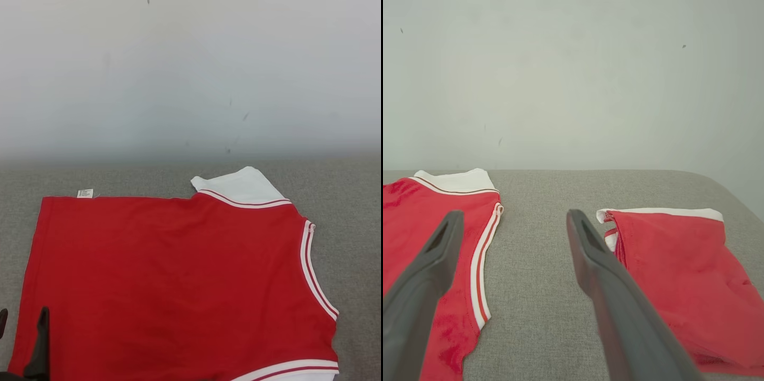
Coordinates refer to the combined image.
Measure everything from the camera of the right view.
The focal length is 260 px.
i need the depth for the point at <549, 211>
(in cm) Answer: Roughly 36.2 cm.
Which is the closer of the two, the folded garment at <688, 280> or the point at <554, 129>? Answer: The folded garment at <688, 280> is closer to the camera.
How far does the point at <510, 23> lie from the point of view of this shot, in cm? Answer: About 47.7 cm from the camera.
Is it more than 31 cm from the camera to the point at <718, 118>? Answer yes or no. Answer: yes
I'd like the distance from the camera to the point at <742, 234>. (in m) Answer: 0.387 m from the camera.
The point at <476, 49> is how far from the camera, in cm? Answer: It's 49.2 cm away.
